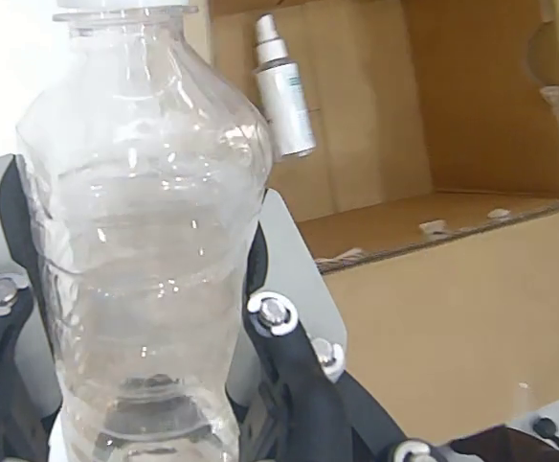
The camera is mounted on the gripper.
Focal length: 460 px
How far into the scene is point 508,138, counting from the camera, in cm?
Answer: The depth is 45.1 cm.
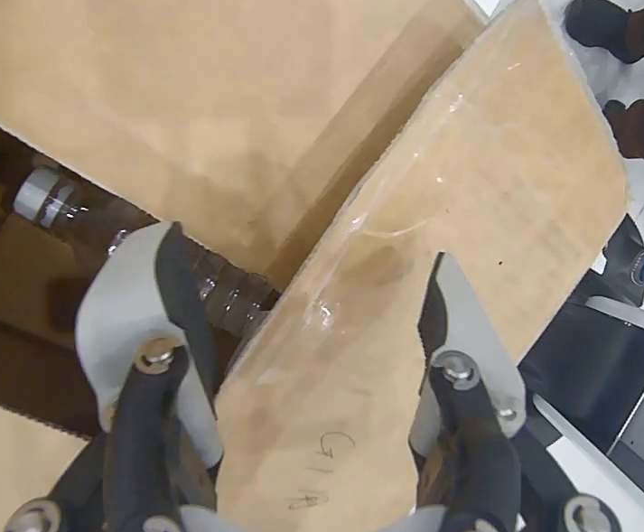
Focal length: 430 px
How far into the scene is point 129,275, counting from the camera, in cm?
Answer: The depth is 9.9 cm.
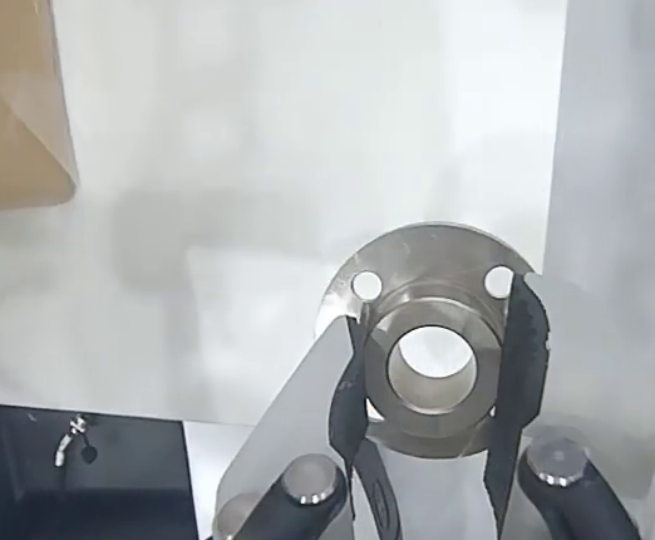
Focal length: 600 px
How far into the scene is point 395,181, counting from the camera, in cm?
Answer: The depth is 21.3 cm.
